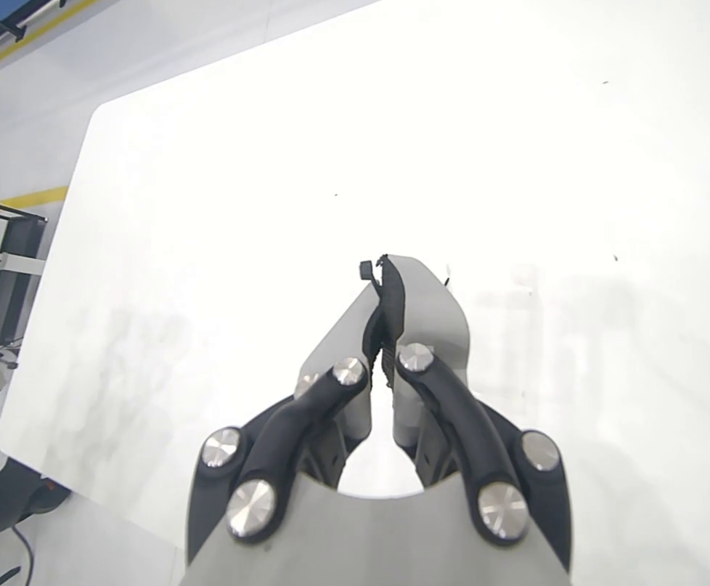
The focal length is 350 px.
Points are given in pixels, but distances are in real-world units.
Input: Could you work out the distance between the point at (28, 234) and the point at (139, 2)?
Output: Approx. 1.45 metres
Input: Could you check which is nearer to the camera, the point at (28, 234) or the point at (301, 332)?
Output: The point at (301, 332)
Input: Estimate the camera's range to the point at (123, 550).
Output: Approx. 1.37 metres
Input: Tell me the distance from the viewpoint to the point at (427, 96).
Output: Approx. 0.30 metres
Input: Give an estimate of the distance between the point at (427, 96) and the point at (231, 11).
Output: Approx. 1.83 metres
